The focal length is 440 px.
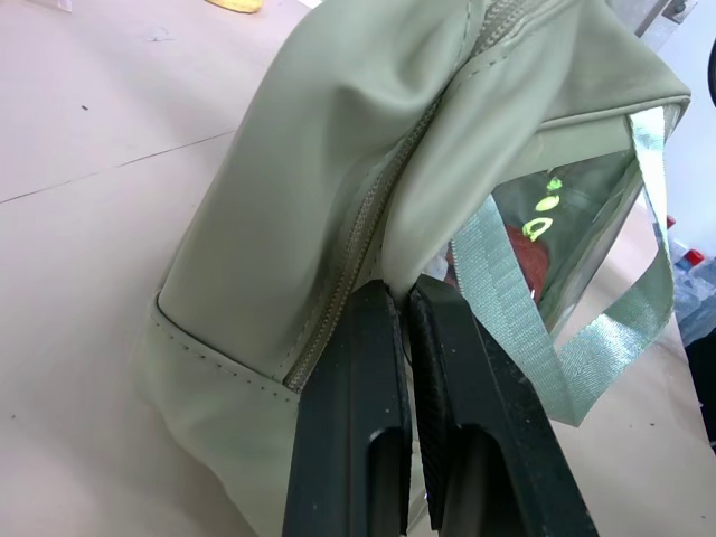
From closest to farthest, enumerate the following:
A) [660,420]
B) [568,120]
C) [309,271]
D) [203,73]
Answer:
[309,271] → [568,120] → [660,420] → [203,73]

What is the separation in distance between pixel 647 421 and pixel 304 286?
0.276 metres

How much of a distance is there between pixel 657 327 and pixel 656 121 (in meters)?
0.064

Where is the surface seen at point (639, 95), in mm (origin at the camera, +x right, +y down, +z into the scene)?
(84, -52, 130)

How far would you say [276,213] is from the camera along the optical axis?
0.289 ft

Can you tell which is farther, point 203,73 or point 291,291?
point 203,73

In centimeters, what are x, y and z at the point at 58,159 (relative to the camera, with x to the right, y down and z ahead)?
(-16.1, -6.0, 23.4)

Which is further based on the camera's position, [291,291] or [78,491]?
[78,491]

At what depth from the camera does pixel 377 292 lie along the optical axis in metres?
0.083

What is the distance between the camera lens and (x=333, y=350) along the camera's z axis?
71mm

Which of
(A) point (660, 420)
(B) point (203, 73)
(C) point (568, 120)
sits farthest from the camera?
(B) point (203, 73)

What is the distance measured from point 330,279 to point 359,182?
2.2 centimetres

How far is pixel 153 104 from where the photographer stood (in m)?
0.308

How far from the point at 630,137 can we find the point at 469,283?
0.071 metres

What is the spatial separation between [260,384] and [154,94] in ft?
0.964

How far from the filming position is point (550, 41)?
4.04 inches

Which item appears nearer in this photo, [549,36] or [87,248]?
[549,36]

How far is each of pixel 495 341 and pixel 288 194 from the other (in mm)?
47

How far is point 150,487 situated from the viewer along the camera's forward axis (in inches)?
5.49

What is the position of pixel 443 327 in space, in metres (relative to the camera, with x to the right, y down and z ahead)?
(0.014, 0.009, 0.071)

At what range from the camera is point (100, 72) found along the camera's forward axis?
31.1cm

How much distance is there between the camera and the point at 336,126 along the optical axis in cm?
8.4

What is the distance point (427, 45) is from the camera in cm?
8.8
